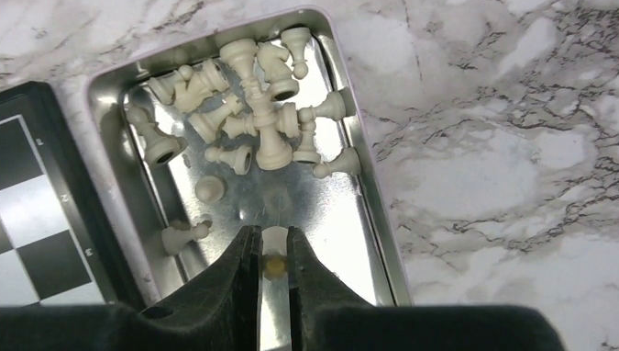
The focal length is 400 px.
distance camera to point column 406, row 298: 230 mm.
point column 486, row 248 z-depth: 245 mm.
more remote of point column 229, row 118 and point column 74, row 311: Point column 229, row 118.
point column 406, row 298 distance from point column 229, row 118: 142 mm.
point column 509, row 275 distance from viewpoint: 248 mm.
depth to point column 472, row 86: 233 mm.
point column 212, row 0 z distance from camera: 215 mm.
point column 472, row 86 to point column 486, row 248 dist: 97 mm.
